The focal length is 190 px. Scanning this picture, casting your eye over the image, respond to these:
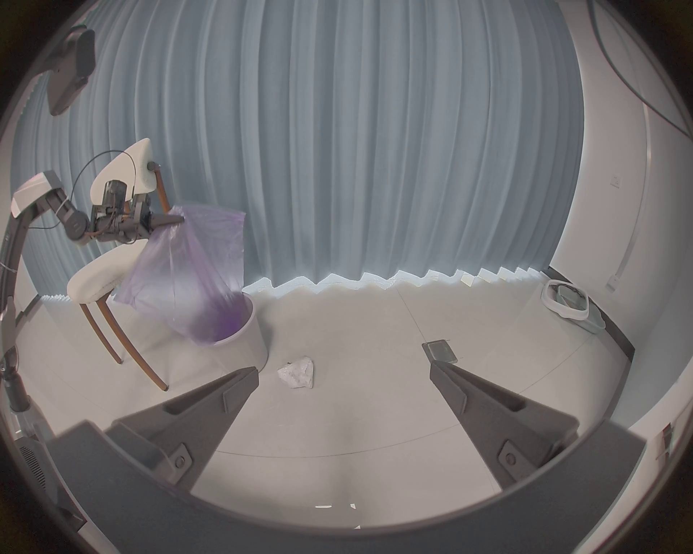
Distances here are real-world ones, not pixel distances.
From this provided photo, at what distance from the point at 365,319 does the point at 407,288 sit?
0.333 meters

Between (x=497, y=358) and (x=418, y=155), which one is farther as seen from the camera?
(x=418, y=155)

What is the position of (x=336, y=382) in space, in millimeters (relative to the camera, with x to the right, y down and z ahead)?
(-28, 344, 565)

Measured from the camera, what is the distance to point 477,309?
32.77 inches

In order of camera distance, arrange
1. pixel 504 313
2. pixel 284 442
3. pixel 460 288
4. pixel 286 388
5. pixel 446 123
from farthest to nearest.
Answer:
1. pixel 460 288
2. pixel 504 313
3. pixel 446 123
4. pixel 286 388
5. pixel 284 442

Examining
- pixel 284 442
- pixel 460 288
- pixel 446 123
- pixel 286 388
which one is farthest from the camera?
pixel 460 288

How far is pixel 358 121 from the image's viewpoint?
22.78 inches

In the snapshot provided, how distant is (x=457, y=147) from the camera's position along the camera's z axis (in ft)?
2.167

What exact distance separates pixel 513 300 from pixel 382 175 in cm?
103.4

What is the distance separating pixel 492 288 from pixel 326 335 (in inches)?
40.82

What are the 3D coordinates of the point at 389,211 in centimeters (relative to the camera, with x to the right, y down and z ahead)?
(20.5, -31.0, 82.4)

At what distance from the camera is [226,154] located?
0.594 meters

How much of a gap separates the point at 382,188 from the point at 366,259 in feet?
1.177

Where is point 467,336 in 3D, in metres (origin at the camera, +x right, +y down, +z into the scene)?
(0.528, 0.251, 0.699)

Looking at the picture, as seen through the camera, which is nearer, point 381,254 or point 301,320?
point 301,320

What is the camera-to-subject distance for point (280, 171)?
700 mm

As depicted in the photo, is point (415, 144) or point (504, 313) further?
point (504, 313)

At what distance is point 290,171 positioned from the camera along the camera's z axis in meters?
0.727

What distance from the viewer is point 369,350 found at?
67.2 cm

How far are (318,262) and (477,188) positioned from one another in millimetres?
877

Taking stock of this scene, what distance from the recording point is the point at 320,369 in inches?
23.72

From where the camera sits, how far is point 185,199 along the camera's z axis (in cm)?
62.8

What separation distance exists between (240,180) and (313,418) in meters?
0.940
